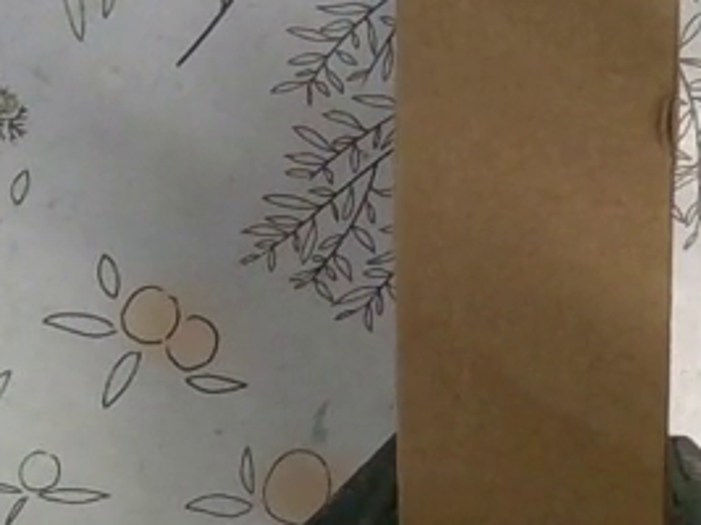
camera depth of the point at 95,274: 192 mm
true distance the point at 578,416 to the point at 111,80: 116 mm
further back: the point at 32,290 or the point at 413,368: the point at 32,290
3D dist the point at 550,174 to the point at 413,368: 21 mm
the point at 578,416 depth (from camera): 98 mm
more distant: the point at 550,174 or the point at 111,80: the point at 111,80
